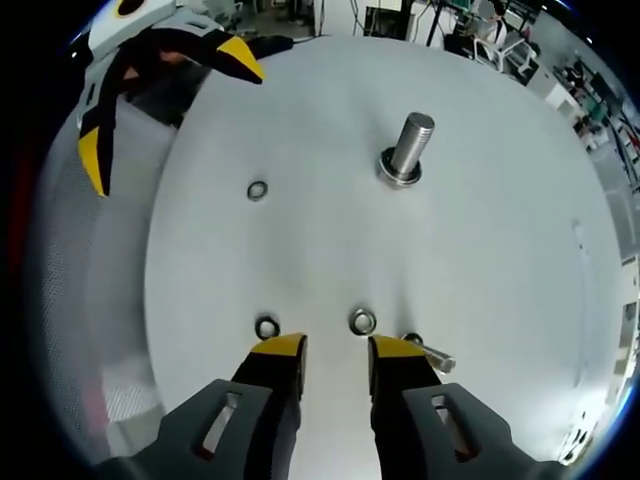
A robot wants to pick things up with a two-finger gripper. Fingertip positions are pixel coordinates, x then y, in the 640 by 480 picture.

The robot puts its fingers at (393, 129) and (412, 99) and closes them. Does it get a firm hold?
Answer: No

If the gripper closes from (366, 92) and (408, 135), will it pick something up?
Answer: No

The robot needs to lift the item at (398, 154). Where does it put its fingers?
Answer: [[385, 122], [441, 178]]

